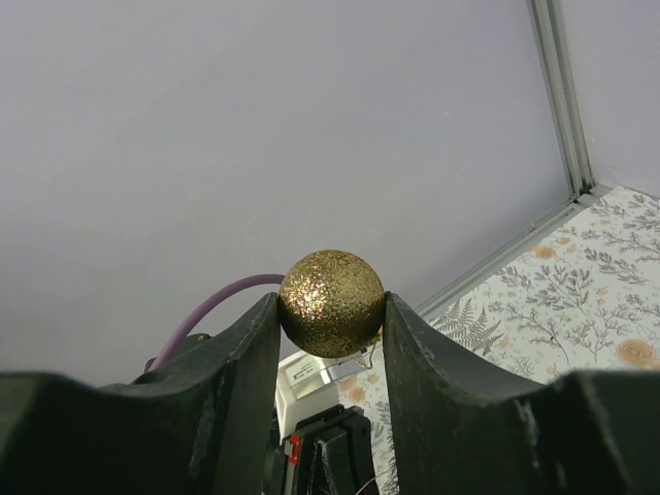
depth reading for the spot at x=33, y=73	46.0 cm
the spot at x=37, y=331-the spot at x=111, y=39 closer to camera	The spot at x=111, y=39
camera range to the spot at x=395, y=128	62.5 cm
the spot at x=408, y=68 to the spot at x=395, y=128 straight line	8.7 cm
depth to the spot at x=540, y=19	59.9 cm
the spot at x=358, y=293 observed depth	13.2 cm
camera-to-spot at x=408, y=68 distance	58.9 cm
